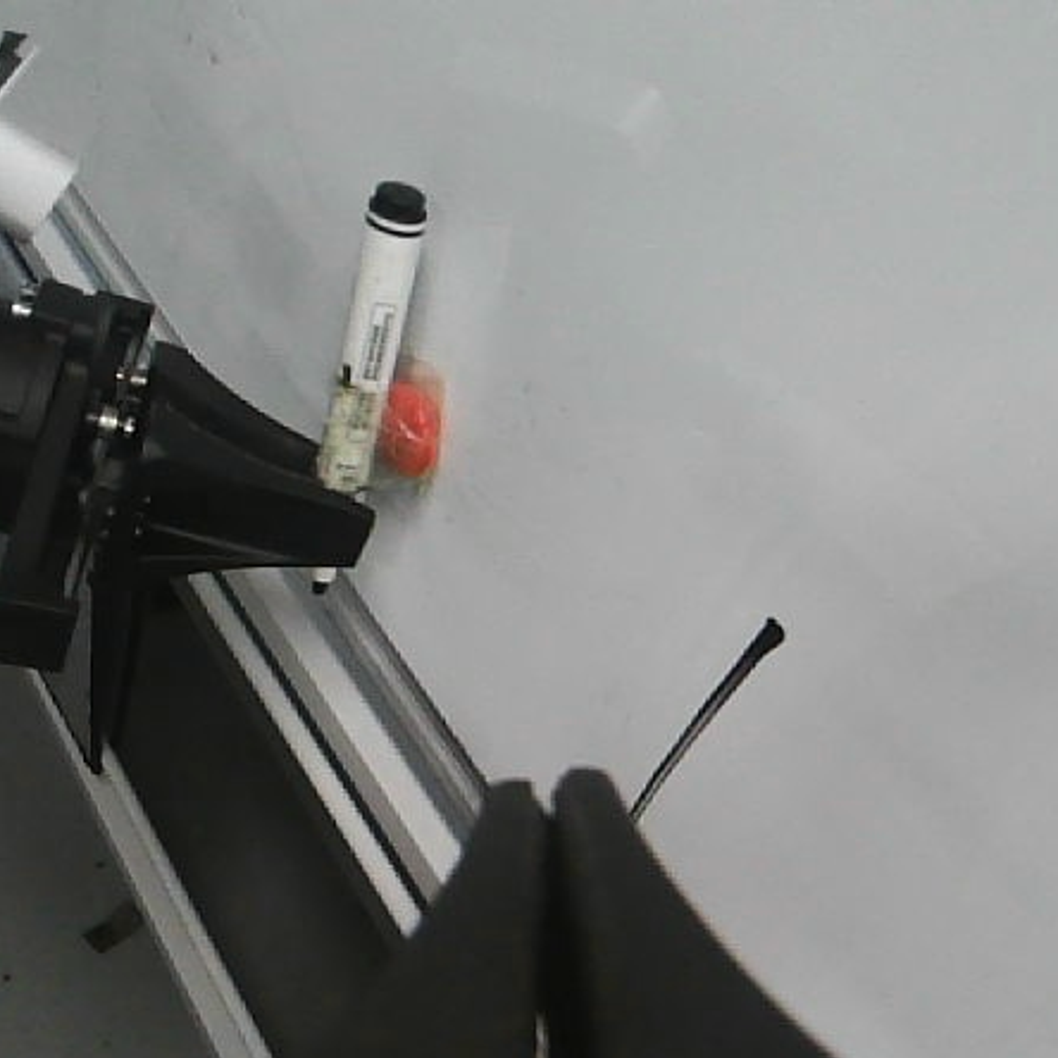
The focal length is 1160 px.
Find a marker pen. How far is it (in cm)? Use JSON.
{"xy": [399, 213], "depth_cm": 30.2}
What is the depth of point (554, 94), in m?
0.273
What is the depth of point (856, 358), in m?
0.221
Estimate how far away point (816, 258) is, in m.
0.223
